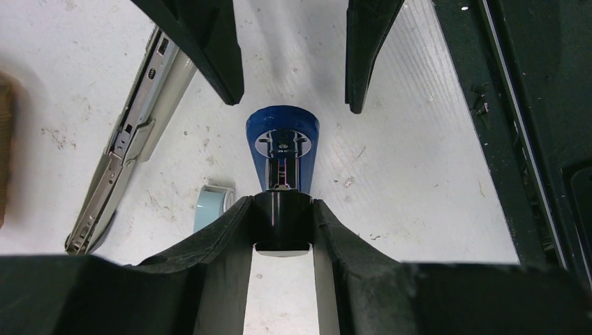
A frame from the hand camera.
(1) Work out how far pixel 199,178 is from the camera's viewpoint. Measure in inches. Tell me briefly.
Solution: Relative to the camera, pixel 199,178 sits at a depth of 11.5 inches.
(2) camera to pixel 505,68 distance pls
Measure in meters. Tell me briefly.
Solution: Pixel 505,68 has a depth from the camera of 0.220 meters.
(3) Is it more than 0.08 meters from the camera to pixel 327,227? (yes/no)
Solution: yes
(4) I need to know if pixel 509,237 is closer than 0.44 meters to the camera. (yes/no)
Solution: yes
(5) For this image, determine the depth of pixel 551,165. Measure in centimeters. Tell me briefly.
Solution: The camera is separated from pixel 551,165 by 23.8 centimeters.
